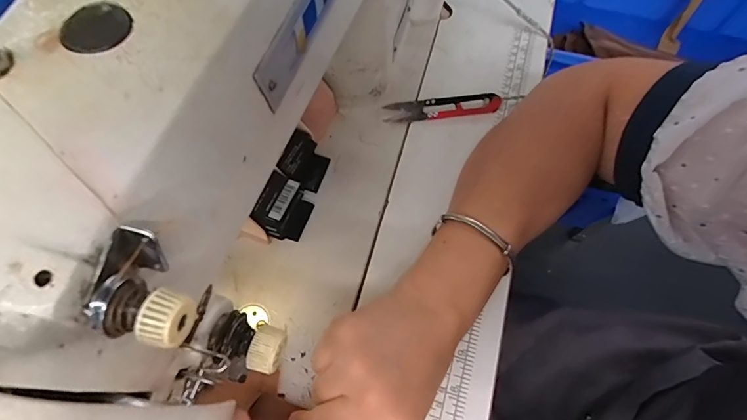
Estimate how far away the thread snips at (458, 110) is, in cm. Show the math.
Endpoints: (383, 109), (500, 97)
Real size ≈ 10.9 cm
Size in pixels = √((500 − 383)² + (109 − 97)²) = 118 px
Focal length ≈ 410 px
Distance from the camera = focal length × real size ÷ size in pixels = 410 × 10.9 ÷ 118 = 37.9 cm
